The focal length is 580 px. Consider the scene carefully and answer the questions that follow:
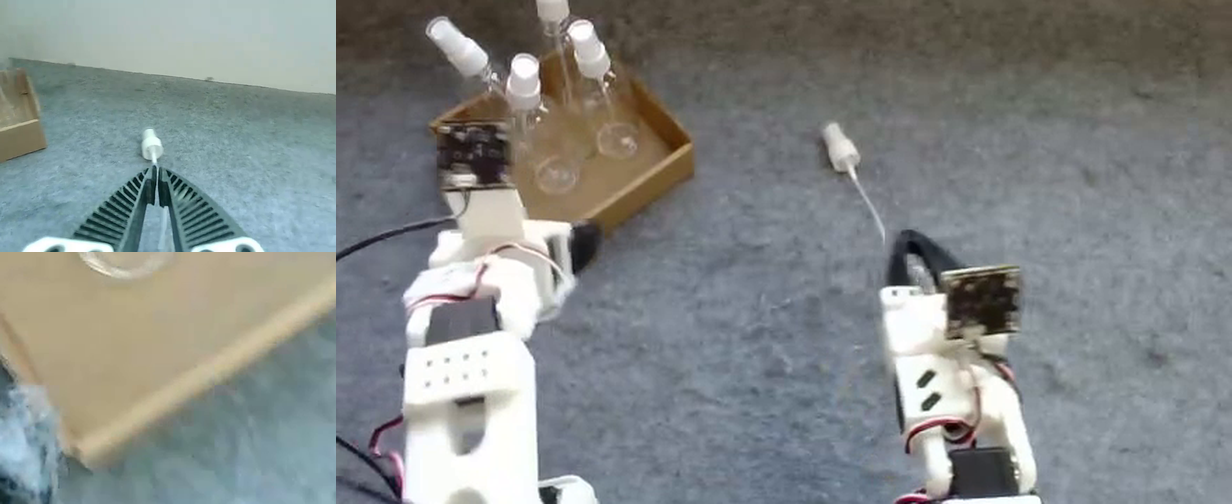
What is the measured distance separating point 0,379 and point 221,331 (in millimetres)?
82

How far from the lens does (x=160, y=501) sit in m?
0.196

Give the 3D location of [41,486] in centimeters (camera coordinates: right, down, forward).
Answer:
(-2.4, 2.0, 10.9)

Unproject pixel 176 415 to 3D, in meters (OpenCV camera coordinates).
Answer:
(0.003, 0.013, 0.203)

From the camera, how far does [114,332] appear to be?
20.9 cm

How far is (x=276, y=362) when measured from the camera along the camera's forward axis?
0.206 metres

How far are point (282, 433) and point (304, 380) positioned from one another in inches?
0.77

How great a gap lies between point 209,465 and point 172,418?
0.020 m

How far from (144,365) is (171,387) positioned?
4.3 centimetres

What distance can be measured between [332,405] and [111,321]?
0.262 feet

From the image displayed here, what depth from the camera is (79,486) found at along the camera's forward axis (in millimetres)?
198

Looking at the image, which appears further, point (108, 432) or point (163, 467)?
point (163, 467)

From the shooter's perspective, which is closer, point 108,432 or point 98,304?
point 108,432

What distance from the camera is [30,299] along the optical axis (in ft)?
0.699

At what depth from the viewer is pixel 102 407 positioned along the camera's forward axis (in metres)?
0.202

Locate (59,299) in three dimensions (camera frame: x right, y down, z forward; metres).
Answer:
(-0.040, -0.029, 0.213)

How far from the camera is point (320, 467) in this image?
0.198m

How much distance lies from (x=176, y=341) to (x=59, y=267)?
0.054 metres

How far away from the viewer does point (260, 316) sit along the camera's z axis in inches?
8.23

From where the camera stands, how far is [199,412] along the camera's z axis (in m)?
0.203
